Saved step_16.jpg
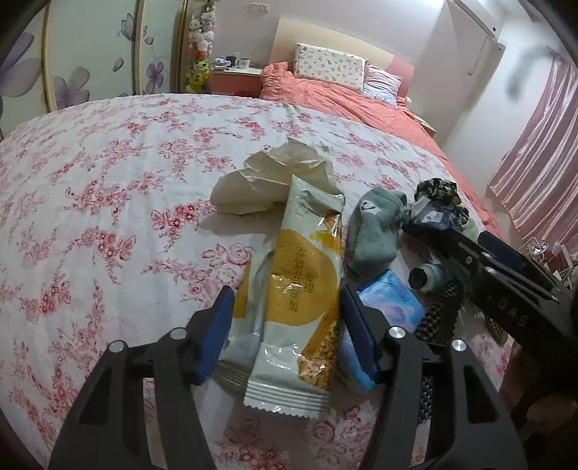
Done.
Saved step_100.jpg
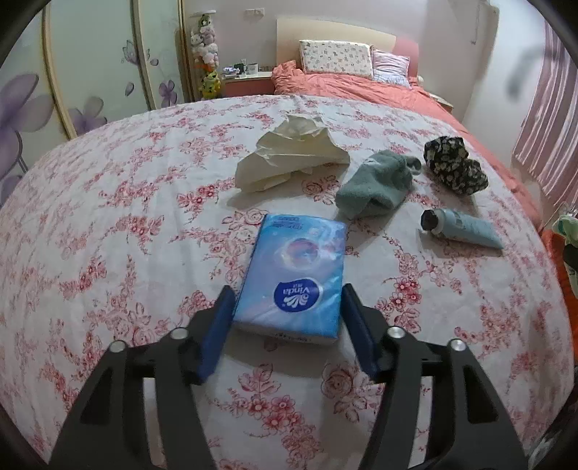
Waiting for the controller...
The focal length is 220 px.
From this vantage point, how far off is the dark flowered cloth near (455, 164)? It's about 178 millimeters away.
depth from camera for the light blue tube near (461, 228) 142 millimeters from the camera.
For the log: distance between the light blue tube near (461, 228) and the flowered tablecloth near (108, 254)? Roughly 287 millimeters.
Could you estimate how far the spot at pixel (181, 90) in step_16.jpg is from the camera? About 1674 millimeters.
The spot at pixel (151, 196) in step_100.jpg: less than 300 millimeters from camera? Yes.
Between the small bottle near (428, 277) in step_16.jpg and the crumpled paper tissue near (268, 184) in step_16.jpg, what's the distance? I get 141 millimeters.
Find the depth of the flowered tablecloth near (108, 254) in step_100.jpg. About 138 millimeters.
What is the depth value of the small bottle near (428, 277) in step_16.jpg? About 149 millimeters from the camera.
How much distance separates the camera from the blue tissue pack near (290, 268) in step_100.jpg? Roughly 111 millimeters.
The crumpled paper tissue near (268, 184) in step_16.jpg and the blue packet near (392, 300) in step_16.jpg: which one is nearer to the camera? Going with the blue packet.
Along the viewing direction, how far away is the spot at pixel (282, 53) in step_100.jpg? Depth: 1541 millimeters.
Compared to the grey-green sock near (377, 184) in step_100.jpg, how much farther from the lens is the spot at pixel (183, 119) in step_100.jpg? That's about 136 millimeters.
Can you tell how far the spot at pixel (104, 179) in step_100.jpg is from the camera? Maybe 202 millimeters.
